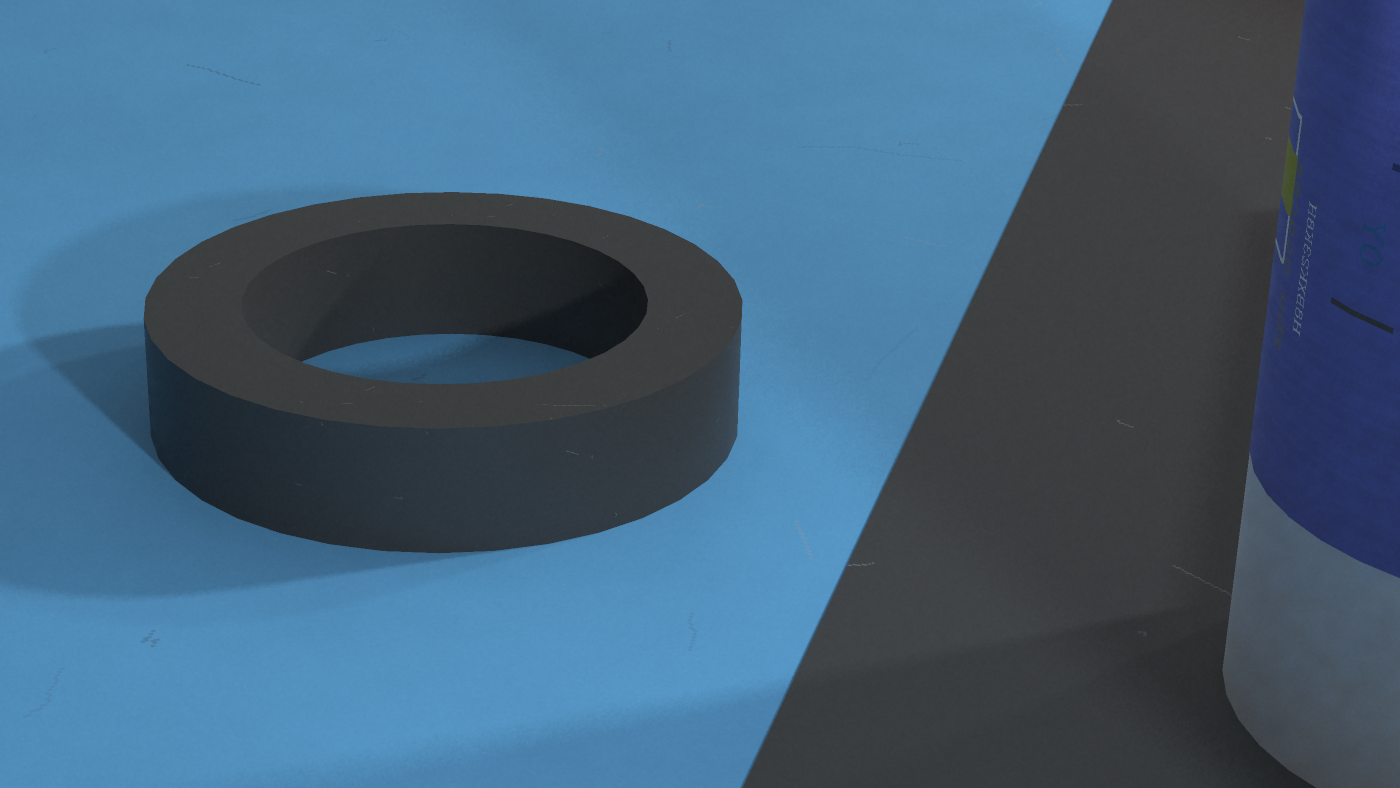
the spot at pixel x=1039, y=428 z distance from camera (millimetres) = 534
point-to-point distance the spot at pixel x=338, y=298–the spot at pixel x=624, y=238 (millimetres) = 58
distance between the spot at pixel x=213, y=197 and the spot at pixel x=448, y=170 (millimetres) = 56
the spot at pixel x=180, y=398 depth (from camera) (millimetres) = 495
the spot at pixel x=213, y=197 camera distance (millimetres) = 633
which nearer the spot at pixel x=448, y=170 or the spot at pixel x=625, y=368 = spot at pixel x=625, y=368
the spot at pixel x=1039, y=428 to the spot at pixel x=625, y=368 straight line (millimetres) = 88
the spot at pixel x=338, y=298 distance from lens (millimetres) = 555
